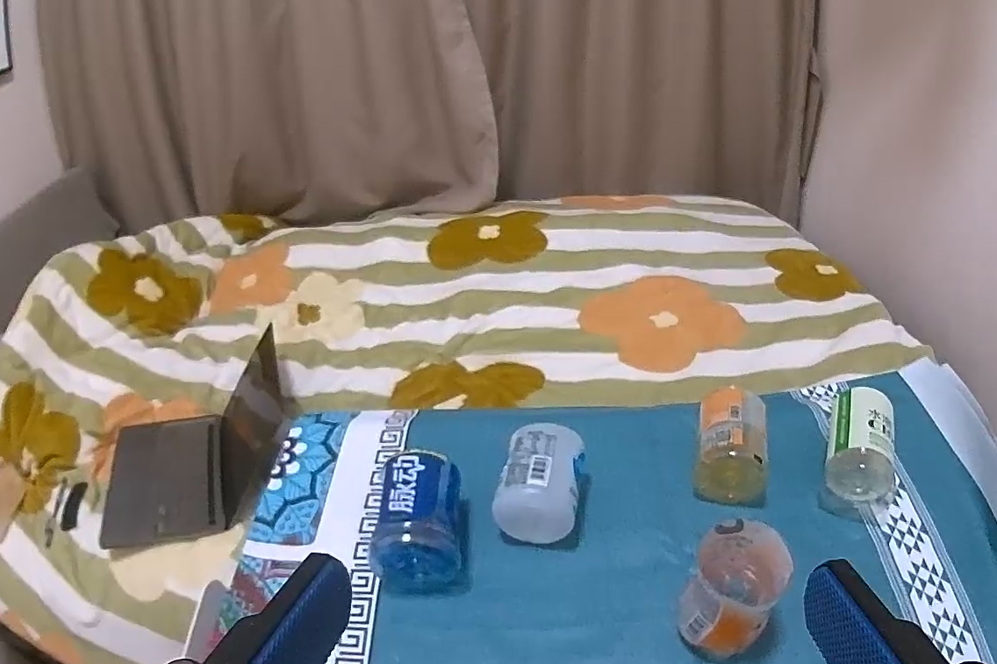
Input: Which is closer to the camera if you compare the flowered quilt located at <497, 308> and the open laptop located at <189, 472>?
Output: The open laptop sits closer.
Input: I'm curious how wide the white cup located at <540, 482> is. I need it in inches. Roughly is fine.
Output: 2 inches or so.
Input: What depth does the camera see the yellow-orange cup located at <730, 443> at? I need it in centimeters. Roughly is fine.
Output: The depth is 40 centimeters.
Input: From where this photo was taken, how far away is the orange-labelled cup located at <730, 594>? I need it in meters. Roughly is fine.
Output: 0.28 meters or so.
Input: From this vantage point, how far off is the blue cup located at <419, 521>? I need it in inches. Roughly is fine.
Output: Depth: 13 inches.
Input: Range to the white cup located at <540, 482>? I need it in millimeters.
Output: That's 366 millimeters.
